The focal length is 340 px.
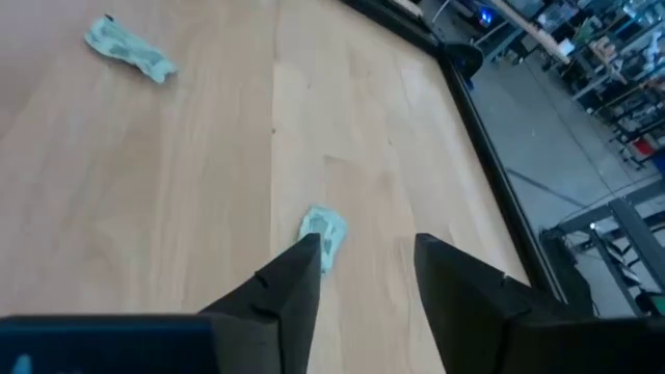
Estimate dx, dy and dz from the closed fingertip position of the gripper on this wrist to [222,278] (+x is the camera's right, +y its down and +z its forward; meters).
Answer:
(-0.073, 0.032, 0.077)

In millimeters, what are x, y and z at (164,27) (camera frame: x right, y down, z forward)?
(-133, -126, 261)

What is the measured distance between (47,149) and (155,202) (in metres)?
0.057

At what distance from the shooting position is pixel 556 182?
3053 millimetres

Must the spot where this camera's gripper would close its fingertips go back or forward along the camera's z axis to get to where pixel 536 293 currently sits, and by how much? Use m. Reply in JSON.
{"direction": "back", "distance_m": 0.043}

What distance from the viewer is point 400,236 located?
0.944ft

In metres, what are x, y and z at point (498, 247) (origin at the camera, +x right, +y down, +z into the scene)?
(0.179, 0.064, 0.366)

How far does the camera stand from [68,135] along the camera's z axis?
0.591 feet

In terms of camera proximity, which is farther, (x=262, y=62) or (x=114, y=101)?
(x=262, y=62)

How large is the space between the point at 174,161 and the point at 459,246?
0.858 ft

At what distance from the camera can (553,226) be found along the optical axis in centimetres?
250.8

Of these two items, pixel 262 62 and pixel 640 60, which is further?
pixel 640 60

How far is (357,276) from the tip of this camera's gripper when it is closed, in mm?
138

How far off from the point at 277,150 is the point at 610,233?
2.799m

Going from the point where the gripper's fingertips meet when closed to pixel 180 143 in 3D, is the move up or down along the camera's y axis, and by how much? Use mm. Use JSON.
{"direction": "up", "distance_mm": 47}

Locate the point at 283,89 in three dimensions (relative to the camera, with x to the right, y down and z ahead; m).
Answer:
(-0.046, -0.089, 0.303)

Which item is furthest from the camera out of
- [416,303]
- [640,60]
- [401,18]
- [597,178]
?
[640,60]

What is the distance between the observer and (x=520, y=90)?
4.005 m

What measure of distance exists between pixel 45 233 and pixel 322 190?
167 millimetres

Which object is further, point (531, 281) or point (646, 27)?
point (646, 27)

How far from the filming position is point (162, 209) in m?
0.188

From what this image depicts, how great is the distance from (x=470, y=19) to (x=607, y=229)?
2.745 m

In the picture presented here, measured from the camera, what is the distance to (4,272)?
0.139 meters

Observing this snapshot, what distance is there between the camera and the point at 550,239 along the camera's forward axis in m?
2.322

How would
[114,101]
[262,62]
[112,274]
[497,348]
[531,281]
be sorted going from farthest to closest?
[531,281] → [262,62] → [114,101] → [112,274] → [497,348]

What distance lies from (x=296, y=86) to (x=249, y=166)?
11.5 centimetres

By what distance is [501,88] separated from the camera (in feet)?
11.928
